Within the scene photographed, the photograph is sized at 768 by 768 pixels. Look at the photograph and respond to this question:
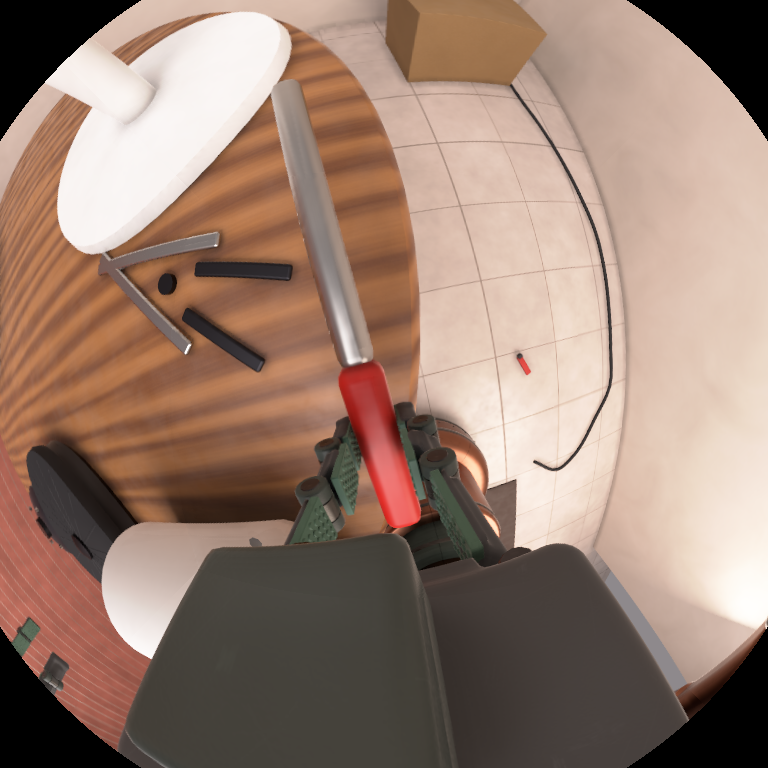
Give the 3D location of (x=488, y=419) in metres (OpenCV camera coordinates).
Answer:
(0.434, 0.148, 1.076)

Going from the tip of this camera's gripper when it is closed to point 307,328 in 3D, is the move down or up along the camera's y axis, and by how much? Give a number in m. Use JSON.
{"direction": "up", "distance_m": 0.086}

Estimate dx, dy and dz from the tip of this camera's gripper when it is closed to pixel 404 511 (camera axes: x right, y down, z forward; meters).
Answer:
(0.018, 0.055, 0.009)

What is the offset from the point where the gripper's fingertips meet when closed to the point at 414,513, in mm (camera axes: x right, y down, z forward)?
(25, 58, 12)

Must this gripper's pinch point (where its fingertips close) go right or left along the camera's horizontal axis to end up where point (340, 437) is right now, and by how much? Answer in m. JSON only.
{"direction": "left", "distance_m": 0.022}

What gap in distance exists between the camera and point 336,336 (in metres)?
0.15

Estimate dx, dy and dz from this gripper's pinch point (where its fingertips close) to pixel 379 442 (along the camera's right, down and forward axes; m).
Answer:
(0.001, 0.000, -0.008)

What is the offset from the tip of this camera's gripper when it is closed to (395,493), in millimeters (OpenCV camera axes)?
(11, 39, 4)

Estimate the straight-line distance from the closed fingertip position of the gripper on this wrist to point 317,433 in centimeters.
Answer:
12.1

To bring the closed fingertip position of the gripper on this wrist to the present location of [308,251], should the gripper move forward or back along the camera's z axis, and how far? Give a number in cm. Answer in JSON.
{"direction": "back", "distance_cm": 3.3}

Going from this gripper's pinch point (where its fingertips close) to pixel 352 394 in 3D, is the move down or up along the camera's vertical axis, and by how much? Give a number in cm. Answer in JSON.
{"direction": "up", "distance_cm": 2.9}

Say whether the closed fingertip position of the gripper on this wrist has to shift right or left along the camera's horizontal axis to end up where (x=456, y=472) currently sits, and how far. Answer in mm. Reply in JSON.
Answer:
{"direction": "right", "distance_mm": 34}

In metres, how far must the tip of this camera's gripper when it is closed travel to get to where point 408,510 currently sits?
0.06

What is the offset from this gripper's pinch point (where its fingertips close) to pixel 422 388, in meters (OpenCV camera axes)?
(0.149, -0.017, 0.860)

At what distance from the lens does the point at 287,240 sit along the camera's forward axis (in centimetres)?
21.9

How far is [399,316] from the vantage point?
24.2 centimetres

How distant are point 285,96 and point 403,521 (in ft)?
1.01

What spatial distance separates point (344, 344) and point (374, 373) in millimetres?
23

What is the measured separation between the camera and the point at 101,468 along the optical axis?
0.28 metres
